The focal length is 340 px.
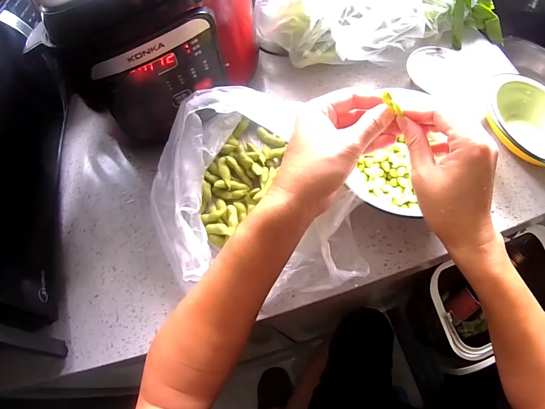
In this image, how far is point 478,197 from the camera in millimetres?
236

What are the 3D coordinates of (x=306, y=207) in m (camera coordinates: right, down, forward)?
(0.029, 0.002, 0.283)

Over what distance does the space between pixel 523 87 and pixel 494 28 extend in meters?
0.250

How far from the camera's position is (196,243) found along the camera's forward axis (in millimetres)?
359

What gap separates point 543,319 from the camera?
0.752 feet

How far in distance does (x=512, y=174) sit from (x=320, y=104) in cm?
29.0

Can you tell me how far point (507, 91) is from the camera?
381 mm

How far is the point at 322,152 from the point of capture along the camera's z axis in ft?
0.901

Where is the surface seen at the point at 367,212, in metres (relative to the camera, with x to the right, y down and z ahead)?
(0.111, 0.009, 0.384)

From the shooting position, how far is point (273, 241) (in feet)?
0.936

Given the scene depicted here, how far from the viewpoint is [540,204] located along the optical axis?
0.351m

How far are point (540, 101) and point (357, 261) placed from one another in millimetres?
372

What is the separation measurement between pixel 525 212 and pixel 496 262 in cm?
18.2

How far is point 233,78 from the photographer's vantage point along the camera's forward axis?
433 mm

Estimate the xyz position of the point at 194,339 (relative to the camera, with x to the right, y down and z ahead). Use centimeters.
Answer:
(-7.4, 11.5, 28.0)

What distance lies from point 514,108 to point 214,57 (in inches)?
16.44

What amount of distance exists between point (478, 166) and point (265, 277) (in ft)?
0.675

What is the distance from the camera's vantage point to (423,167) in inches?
10.45
